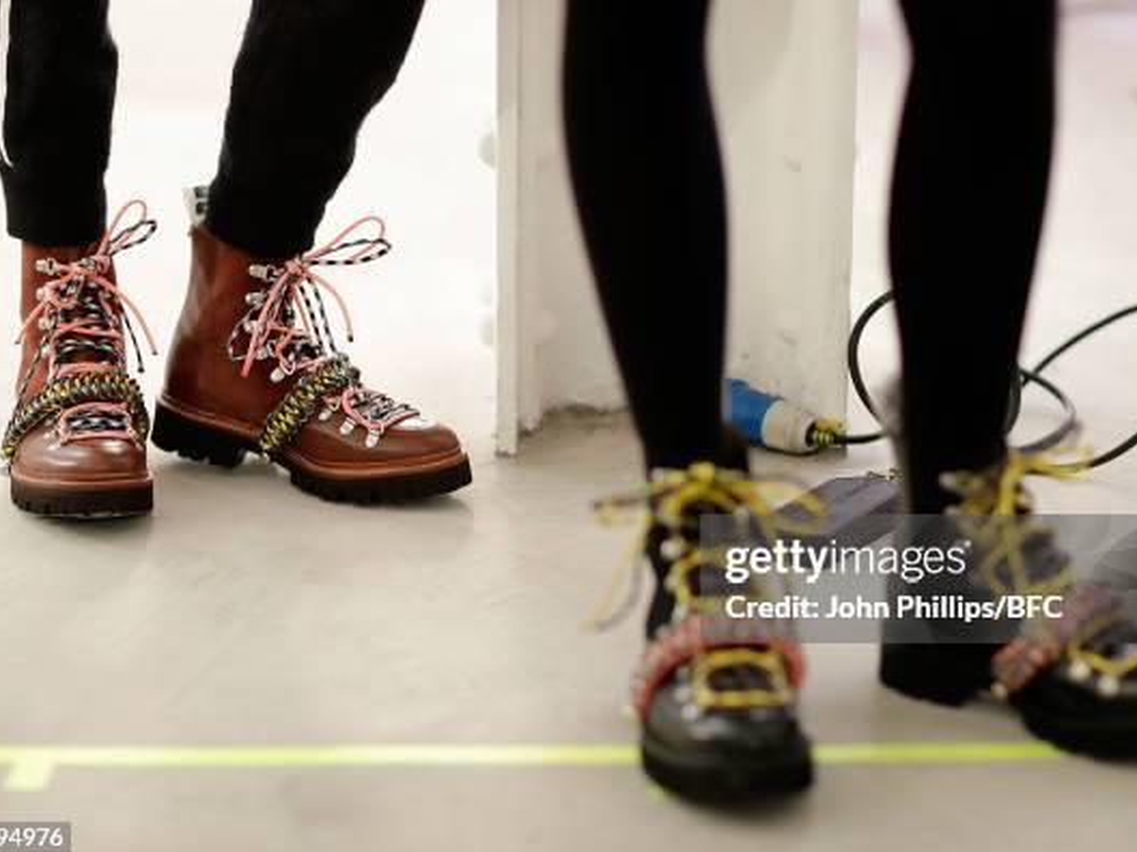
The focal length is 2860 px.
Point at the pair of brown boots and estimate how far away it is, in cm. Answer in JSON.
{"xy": [209, 384], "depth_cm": 214.8}
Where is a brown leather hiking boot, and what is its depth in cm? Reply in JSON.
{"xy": [291, 381], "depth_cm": 214.3}
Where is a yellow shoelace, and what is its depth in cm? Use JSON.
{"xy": [696, 556], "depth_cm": 170.8}
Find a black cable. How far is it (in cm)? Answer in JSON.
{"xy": [1032, 379], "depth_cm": 232.1}
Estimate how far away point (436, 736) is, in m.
1.778
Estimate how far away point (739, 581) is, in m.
1.722
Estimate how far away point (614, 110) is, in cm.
166.9
